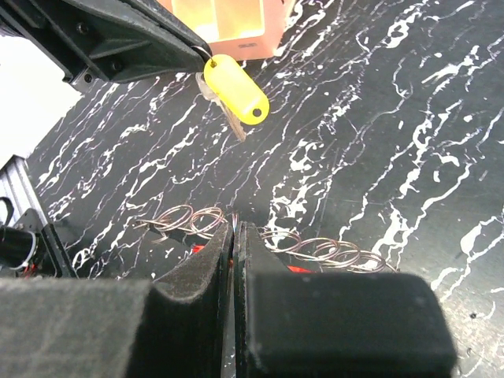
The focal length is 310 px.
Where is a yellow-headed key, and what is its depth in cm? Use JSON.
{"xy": [228, 80], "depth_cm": 18.9}
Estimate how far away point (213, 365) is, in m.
0.078
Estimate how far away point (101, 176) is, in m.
0.529
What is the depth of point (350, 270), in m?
0.290
